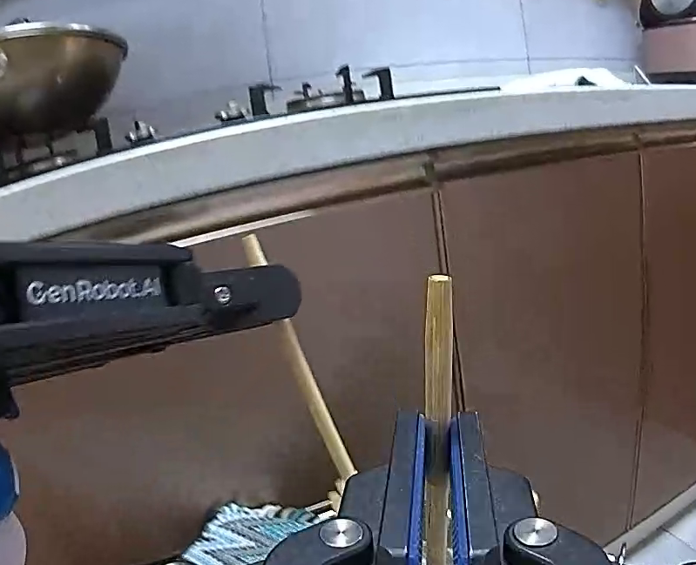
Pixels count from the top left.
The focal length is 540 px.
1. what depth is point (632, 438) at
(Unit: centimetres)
The camera sees point (632, 438) at a depth of 69.8cm.
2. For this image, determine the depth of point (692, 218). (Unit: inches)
The estimated depth of point (692, 218) from the camera is 25.0in.
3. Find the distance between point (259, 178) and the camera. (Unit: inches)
Point (259, 178) appears at a camera distance of 17.1in.
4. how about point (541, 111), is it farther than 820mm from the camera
No
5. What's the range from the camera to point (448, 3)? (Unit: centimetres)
The range from the camera to point (448, 3) is 103.8cm.
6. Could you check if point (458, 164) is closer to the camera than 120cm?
Yes
